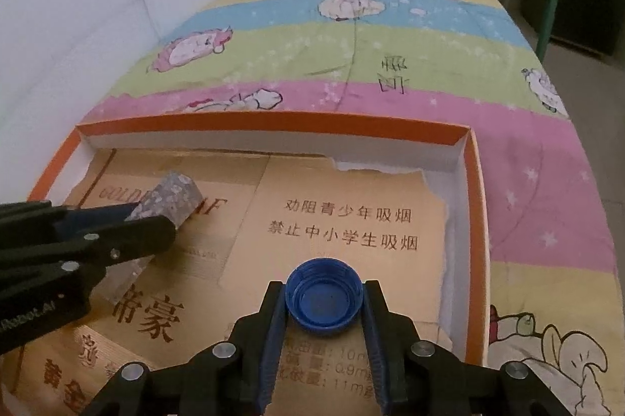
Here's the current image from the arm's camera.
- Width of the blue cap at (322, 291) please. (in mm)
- 30 millimeters
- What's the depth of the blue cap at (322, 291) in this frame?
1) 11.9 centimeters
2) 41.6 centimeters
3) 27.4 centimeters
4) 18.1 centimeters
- 1)
